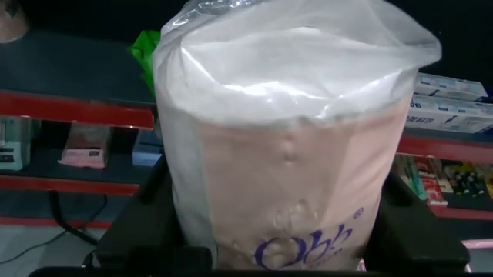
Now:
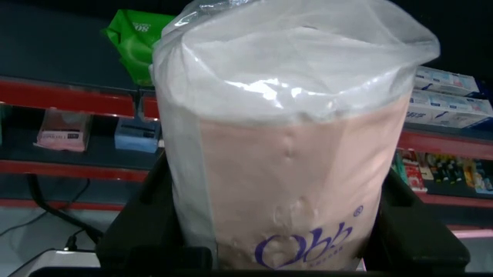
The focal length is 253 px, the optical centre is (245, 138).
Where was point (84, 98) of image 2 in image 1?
[108, 112]
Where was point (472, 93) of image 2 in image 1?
[481, 98]
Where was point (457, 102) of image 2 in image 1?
[466, 107]
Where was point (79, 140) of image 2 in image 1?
[99, 157]
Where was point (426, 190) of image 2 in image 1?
[446, 203]
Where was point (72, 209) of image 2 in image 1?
[90, 228]
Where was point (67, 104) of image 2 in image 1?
[93, 118]
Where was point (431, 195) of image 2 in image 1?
[452, 208]
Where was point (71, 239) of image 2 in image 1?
[88, 257]
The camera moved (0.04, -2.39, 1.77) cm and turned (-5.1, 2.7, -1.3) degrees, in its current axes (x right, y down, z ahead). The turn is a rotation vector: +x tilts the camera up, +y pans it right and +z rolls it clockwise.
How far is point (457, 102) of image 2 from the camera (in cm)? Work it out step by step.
Match in image 1: (466, 107)
Lens distortion: small
Corrected for the turn = (466, 107) rotated by (5.1, -2.7, 1.3) degrees = (449, 90)
Shift in y = 90 - 102 = -12 px
Pixels from centre = 90 - 138 = -48 px
Depth = (focal length * move down - pixels from centre * move ahead) / shift = (253 * (-2.39) - (-48) * 1.77) / (-12) = (-604.67 - (-84.96)) / (-12) = -519.71 / (-12) = 43.3 cm
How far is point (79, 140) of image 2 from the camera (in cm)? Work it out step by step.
Match in image 1: (99, 157)
Lens distortion: small
Corrected for the turn = (99, 157) rotated by (5.1, -2.7, 1.3) degrees = (83, 131)
Shift in y = 131 - 140 = -9 px, too small to triangulate
Estimated depth: about 70.3 cm
